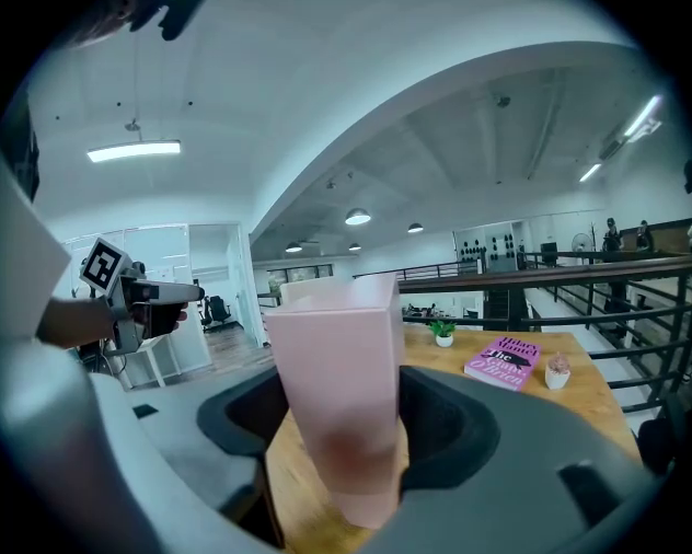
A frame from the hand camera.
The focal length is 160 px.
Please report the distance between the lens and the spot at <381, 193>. About 4.70m
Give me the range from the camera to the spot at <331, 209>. About 5.25m
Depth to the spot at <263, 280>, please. About 5.88m
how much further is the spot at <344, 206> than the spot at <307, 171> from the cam About 3.75m
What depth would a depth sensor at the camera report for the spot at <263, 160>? About 2.19m
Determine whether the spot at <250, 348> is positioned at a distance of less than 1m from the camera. No
